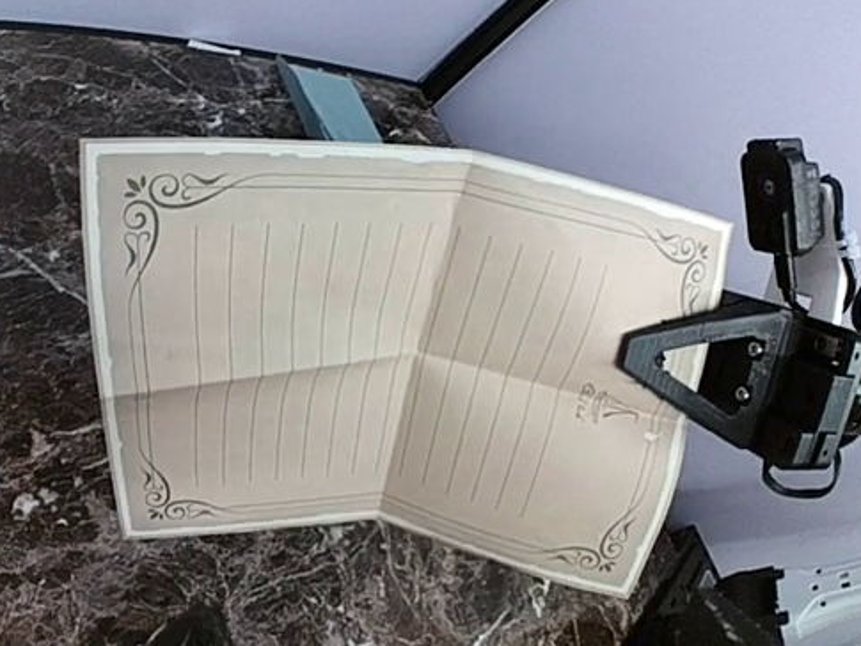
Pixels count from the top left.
- the paper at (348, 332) forward separation from the gripper tips along the approach axis: 14.4 cm
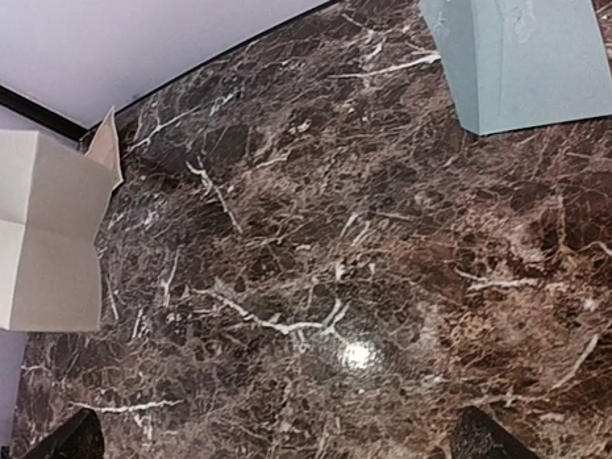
- the paper at (506, 7) forward separation from the gripper tips along the approach axis: 31.6 cm
